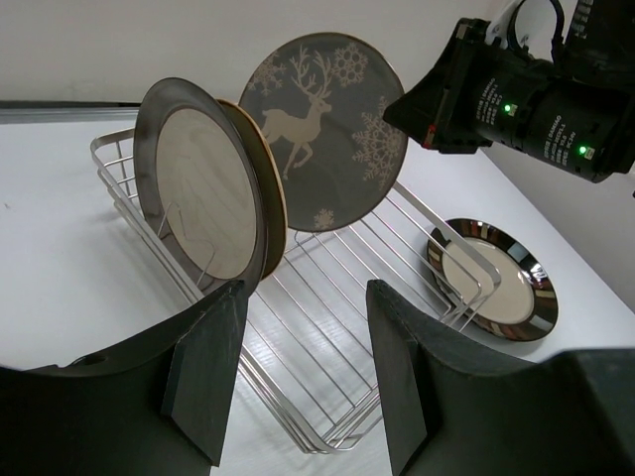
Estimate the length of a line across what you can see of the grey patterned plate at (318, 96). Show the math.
Real span ≈ 19.6 cm
Edge pixels: (298, 39), (368, 213)
Apparent span = √((368 − 298)² + (213 − 39)²) = 188 px
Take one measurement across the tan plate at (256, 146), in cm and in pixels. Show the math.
Real span ≈ 14.2 cm
Edge pixels: (241, 108), (280, 261)
Apparent span = √((280 − 241)² + (261 − 108)²) = 158 px
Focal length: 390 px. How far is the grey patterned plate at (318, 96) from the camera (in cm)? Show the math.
Distance from the camera = focal length × real span / apparent span = 390 × 19.6 / 188 = 40.7 cm
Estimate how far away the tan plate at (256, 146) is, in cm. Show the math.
Distance from the camera = focal length × real span / apparent span = 390 × 14.2 / 158 = 35.1 cm
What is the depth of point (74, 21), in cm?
50.9
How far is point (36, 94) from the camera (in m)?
0.56
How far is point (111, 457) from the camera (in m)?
0.06
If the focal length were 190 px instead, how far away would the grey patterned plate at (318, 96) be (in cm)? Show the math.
Distance from the camera = focal length × real span / apparent span = 190 × 19.6 / 188 = 19.8 cm
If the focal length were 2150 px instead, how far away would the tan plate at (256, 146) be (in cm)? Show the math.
Distance from the camera = focal length × real span / apparent span = 2150 × 14.2 / 158 = 193.2 cm
